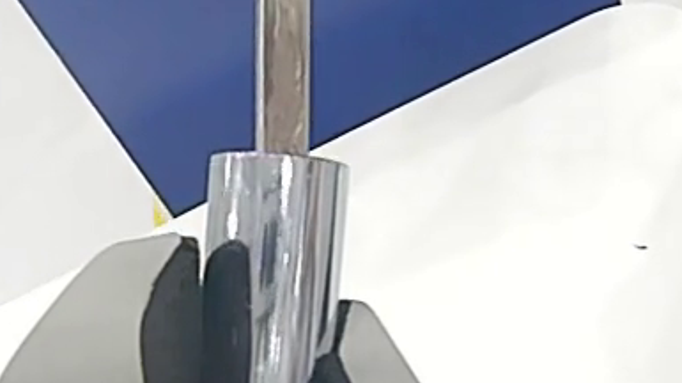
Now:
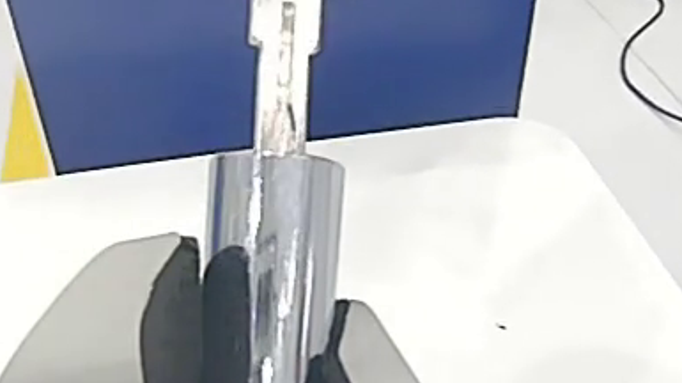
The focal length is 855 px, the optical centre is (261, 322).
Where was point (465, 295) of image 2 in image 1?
[596, 221]
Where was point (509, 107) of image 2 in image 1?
out of view
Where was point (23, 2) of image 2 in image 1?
[90, 70]
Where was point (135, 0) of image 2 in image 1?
[189, 31]
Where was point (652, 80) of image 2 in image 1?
out of view
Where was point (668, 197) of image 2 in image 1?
out of view
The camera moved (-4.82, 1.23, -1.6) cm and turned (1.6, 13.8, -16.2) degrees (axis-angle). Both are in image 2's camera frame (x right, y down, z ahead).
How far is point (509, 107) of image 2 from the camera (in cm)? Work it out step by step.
In image 1: out of view, so can't triangulate
Depth: about 72.0 cm
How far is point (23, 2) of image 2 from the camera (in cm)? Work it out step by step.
In image 1: (90, 70)
Lens distortion: small
With the camera's turn undone = (90, 70) rotated by (-1.6, -13.8, 16.2) degrees = (-52, 9)
Parallax in x = -52 - 23 = -75 px
Pixels from centre = -52 - 261 = -313 px
Depth = (focal length * move right - pixels from centre * move ahead) / parallax = (855 * (-4.82) - (-313) * (-1.6)) / (-75) = (-4121.1 - 500.8) / (-75) = -4621.9 / (-75) = 61.6 cm
